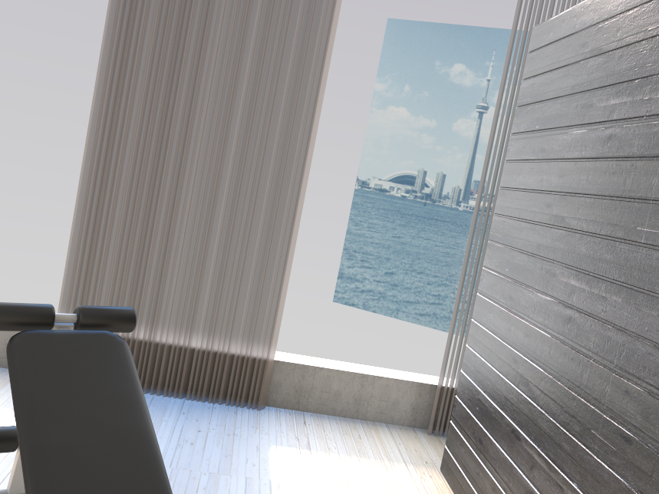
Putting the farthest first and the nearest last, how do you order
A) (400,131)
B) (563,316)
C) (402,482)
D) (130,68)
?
(400,131)
(130,68)
(402,482)
(563,316)

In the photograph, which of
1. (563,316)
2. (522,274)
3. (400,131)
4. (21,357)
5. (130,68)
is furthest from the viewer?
(400,131)

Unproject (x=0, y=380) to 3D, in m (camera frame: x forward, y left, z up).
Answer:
(3.40, 1.62, -0.65)

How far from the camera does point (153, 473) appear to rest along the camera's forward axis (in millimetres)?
1805

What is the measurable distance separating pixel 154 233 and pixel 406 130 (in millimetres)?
31075

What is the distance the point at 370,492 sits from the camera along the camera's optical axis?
2920 millimetres

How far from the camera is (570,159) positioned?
8.18 ft

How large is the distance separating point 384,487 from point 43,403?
1.68 m

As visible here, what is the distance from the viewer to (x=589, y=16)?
8.29 ft

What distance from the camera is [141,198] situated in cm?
347

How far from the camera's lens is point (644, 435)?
1.78 m

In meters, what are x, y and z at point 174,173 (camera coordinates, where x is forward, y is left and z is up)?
(3.47, 0.79, 0.37)

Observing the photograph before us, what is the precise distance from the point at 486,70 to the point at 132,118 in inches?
1213

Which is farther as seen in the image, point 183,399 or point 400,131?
point 400,131

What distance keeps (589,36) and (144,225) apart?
226cm

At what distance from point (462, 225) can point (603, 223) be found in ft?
101

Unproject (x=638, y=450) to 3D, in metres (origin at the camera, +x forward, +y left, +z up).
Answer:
(1.79, -0.82, -0.54)

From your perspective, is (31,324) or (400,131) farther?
(400,131)

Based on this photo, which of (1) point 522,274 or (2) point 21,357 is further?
(1) point 522,274

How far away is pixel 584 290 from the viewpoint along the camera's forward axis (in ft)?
7.26

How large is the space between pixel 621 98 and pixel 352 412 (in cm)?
228

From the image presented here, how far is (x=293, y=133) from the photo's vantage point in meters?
3.50

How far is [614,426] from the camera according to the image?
192 centimetres
